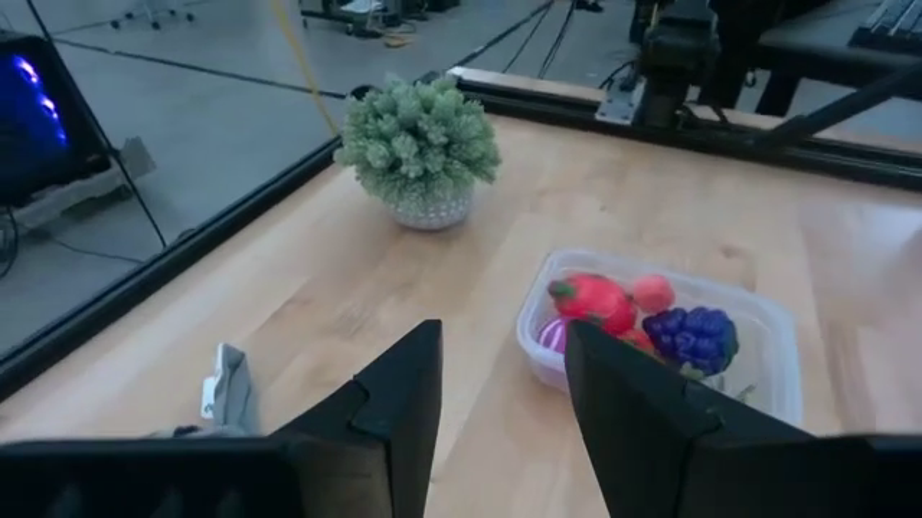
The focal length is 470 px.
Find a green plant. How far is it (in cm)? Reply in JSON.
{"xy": [419, 144], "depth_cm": 40.8}
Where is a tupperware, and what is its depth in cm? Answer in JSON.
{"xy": [778, 330], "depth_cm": 31.1}
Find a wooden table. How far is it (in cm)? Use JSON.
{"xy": [677, 194], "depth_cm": 54.2}
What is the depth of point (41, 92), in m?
1.668
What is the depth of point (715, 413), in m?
0.062
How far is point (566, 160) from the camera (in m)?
0.603
